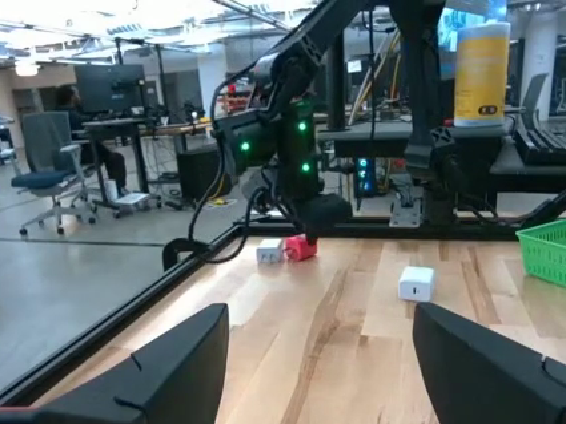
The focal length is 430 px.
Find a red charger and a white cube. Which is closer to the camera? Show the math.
Red charger: at (300, 250), depth: about 67.8 cm
White cube: at (418, 277), depth: about 52.2 cm
Depths: 52.2 < 67.8
Closer to the camera: white cube
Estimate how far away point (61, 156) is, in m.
3.541
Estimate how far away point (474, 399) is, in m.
0.078
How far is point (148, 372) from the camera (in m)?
0.068
